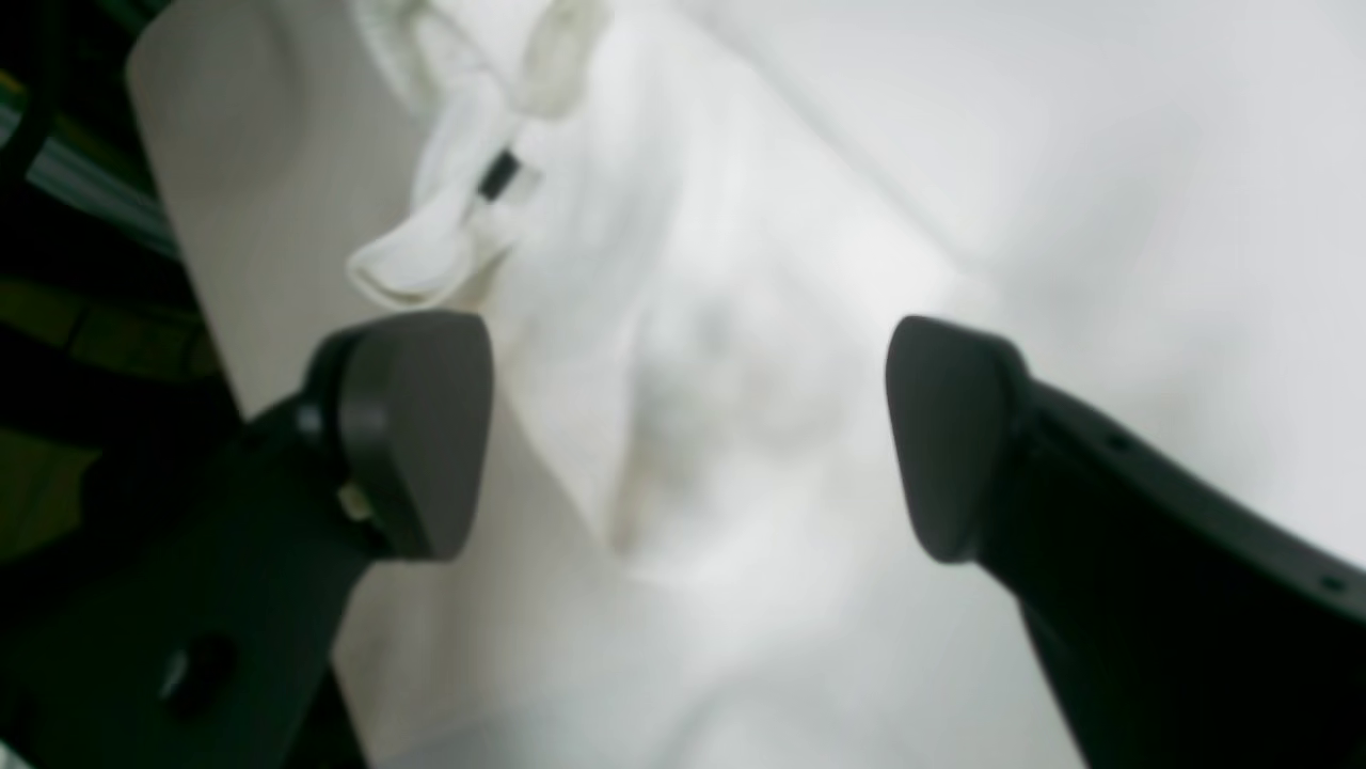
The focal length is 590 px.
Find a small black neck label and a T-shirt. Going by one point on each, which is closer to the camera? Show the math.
Small black neck label: at (498, 174), depth ~ 31.2 cm
T-shirt: at (663, 354), depth ~ 27.1 cm
Depths: 27.1 < 31.2
Answer: T-shirt
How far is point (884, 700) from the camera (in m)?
0.208
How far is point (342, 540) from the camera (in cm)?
7.0
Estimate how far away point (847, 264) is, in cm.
26.0
